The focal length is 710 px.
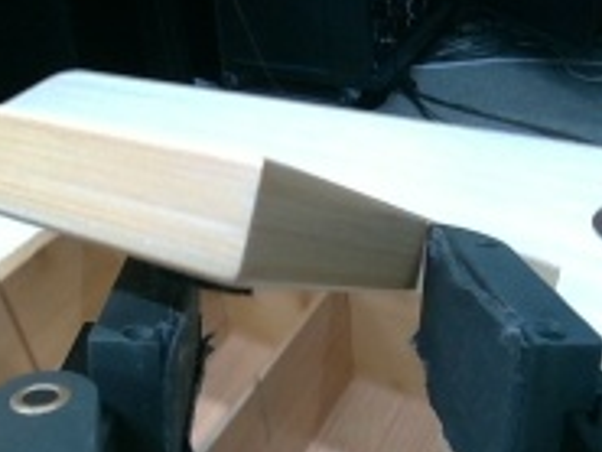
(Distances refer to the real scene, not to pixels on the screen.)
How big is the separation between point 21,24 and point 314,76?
2.434 feet

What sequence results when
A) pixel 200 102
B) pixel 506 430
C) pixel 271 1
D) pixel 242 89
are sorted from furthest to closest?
pixel 242 89 → pixel 271 1 → pixel 200 102 → pixel 506 430

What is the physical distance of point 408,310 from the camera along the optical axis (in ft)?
0.942

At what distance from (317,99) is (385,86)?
0.186 m

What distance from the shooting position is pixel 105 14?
164.3cm

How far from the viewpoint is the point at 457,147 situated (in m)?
0.507

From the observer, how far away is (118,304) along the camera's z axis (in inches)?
3.03

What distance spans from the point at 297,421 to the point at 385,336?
0.051m

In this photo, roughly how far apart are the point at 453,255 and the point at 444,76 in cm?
206.4

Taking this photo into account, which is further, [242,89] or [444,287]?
[242,89]

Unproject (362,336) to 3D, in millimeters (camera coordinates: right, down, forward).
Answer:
(26, 48, 309)

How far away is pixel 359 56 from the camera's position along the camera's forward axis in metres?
1.842

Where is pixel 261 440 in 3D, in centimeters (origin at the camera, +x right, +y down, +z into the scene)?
(-1.5, 7.9, 26.0)

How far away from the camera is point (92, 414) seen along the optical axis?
0.210 feet

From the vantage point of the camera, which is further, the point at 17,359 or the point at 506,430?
the point at 17,359

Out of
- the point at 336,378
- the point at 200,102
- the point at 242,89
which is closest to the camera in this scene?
the point at 336,378

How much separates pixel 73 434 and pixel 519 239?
15.15 inches

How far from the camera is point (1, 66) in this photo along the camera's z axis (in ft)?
4.792

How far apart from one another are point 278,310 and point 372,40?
1607 mm

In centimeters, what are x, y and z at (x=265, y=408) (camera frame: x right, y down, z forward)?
(-1.3, 6.6, 25.7)

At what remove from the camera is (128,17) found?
1696 mm

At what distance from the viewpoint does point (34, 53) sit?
1522 millimetres
